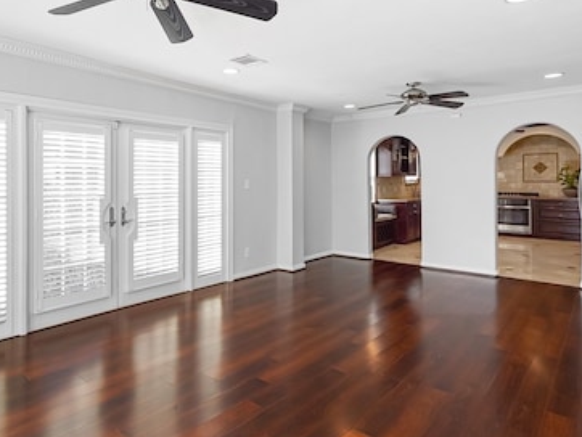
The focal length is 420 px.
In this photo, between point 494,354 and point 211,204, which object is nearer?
point 494,354

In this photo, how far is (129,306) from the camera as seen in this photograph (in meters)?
4.53

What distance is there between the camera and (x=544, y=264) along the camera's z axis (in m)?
7.20

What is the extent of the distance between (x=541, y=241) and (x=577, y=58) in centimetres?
623

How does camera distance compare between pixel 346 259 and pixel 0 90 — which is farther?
pixel 346 259

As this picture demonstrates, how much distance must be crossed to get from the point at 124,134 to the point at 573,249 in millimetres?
8262

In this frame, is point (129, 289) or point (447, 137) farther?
point (447, 137)

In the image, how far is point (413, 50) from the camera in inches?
147

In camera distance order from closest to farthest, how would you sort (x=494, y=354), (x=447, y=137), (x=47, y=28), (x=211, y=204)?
(x=47, y=28) < (x=494, y=354) < (x=211, y=204) < (x=447, y=137)

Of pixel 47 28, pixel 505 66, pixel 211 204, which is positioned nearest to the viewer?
pixel 47 28

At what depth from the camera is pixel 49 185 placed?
3.67 m

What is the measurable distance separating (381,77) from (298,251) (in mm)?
2935

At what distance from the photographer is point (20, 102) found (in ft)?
11.0

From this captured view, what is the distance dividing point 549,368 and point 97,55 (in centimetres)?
444

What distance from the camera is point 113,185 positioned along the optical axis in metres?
4.23

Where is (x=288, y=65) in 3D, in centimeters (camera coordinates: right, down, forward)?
(-4, -154, 408)

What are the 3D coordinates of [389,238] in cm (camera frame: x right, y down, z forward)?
(198, 35, 914)

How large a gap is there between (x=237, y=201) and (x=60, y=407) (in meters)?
3.51

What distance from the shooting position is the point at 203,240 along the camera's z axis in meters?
5.35

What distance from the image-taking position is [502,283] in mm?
5940

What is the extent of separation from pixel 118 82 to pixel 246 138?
2087 millimetres

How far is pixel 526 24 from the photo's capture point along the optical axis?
3.18 m

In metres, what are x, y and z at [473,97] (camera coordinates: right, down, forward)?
(2.48, -1.71, 5.98)
